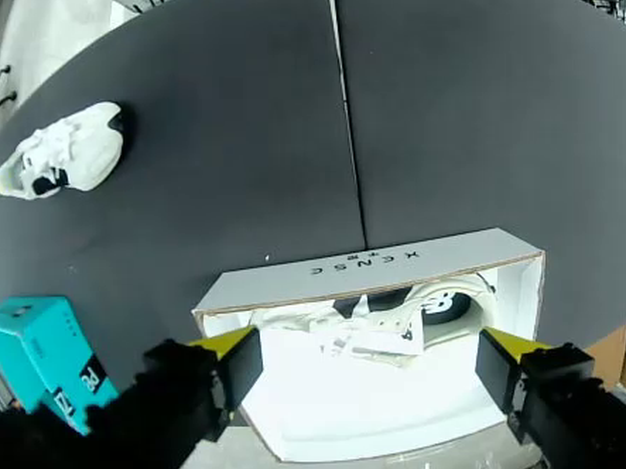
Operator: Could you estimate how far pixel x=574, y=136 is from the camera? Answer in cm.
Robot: Roughly 29.4 centimeters.
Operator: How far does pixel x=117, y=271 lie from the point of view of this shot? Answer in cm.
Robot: I'd estimate 39.9 centimeters.
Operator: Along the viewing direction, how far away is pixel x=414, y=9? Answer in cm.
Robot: Pixel x=414, y=9 sits about 27.5 centimeters away.
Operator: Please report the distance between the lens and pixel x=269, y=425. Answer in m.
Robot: About 0.376 meters.
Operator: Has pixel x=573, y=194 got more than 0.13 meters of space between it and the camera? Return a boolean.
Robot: true
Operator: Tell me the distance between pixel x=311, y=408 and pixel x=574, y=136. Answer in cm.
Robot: I'd say 59.3 centimeters.
